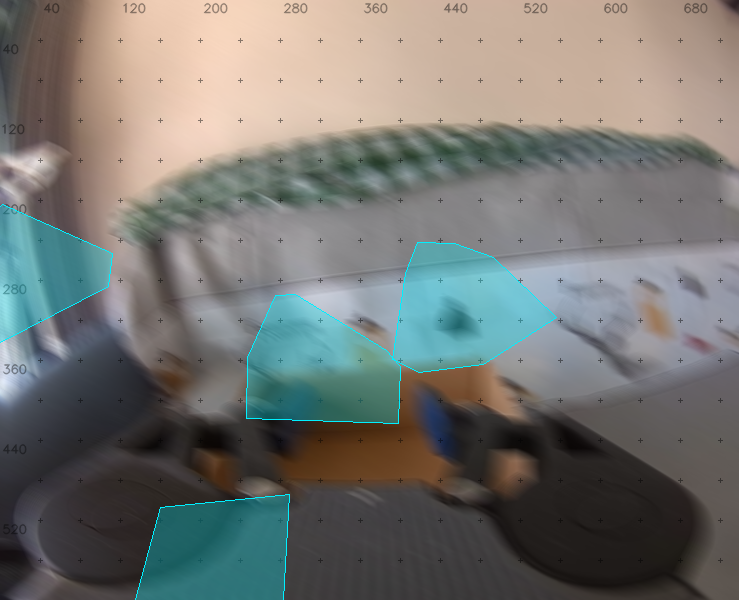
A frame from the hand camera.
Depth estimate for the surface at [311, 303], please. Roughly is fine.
The camera is 654 millimeters from the surface at [311, 303].
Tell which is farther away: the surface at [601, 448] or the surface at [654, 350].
The surface at [654, 350] is the farther one.
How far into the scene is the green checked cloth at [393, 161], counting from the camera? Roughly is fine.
620 millimeters or so.
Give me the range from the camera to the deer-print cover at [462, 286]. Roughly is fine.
Close to 631 millimeters.
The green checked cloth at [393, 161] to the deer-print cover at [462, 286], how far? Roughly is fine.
They're about 272 millimeters apart.
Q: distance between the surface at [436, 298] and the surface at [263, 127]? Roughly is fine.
Roughly 588 millimeters in a straight line.
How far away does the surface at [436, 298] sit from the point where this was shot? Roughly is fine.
About 634 millimeters from the camera.
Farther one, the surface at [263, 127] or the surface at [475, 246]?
Farther: the surface at [263, 127]
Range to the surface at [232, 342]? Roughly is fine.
It's roughly 647 millimeters from the lens.
